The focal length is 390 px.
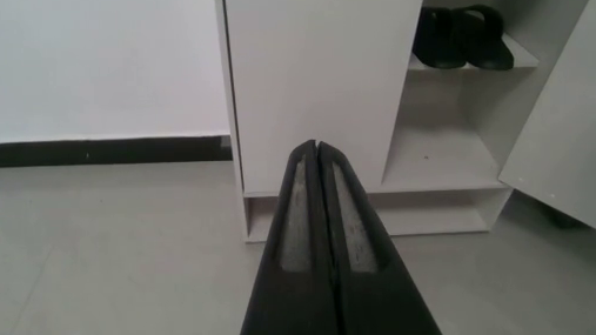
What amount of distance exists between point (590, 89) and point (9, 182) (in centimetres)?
107.5

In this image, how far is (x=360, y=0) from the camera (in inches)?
17.28

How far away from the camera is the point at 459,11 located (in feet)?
2.18

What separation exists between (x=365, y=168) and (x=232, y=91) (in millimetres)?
248

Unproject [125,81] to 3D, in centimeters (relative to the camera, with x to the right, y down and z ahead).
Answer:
(-34.2, -16.9, 75.3)

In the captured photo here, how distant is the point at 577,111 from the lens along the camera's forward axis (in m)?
0.54

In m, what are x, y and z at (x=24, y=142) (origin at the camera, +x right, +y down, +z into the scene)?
(-0.598, -0.054, 0.819)

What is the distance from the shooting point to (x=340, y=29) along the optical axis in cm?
45.9

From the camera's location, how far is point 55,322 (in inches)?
23.63

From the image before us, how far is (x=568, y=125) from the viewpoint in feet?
1.82

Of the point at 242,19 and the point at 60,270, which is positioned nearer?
the point at 242,19

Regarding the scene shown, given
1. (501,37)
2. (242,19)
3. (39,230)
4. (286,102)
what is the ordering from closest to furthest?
(242,19)
(286,102)
(501,37)
(39,230)

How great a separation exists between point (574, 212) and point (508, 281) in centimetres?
16.8

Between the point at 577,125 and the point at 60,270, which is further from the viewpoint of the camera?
the point at 60,270

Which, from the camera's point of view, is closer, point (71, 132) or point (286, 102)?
point (286, 102)

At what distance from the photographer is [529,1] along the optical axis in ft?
1.98

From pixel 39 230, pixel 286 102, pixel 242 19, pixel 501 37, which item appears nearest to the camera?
pixel 242 19

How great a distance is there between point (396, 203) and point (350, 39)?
0.41 m

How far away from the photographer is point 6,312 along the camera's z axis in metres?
0.61

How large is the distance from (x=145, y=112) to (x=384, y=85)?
20.50 inches

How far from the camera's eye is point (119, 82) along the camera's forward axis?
0.75m

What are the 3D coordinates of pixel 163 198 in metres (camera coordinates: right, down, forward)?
(-0.282, 0.065, 0.803)

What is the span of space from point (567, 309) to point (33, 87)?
105.9 centimetres
